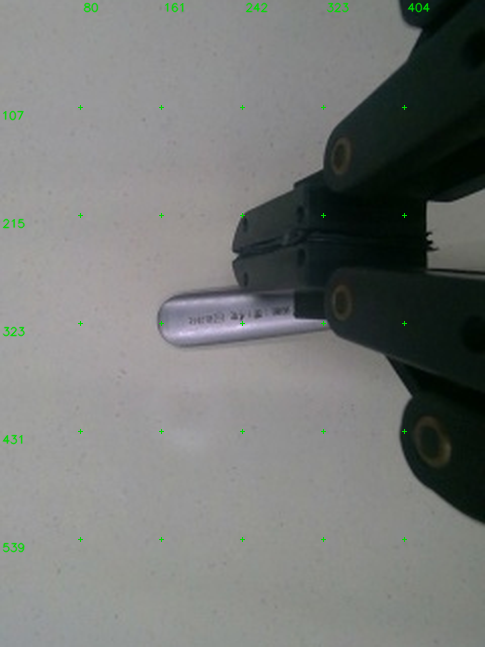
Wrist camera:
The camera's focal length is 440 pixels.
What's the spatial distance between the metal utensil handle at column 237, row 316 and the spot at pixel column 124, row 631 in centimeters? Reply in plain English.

About 9.2 centimetres.

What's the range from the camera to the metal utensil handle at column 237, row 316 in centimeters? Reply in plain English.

It's 11.6 centimetres away.

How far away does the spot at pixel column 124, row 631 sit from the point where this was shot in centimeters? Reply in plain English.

I'd say 12.5 centimetres.

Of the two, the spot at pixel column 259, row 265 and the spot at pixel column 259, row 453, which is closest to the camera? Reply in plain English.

I'd say the spot at pixel column 259, row 265.

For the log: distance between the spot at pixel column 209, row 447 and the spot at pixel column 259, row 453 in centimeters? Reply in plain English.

Somewhere around 1.4 centimetres.

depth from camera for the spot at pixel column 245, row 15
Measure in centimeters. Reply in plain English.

That's 11.3 centimetres.

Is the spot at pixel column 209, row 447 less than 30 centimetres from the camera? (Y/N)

Y

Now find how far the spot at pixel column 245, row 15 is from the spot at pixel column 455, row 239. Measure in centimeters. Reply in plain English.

Estimated: 8.1 centimetres.

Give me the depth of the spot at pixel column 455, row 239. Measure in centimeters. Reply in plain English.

Maybe 10.5 centimetres.

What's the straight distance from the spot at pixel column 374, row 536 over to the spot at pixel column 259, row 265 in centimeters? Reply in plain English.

Straight line: 7.8 centimetres.

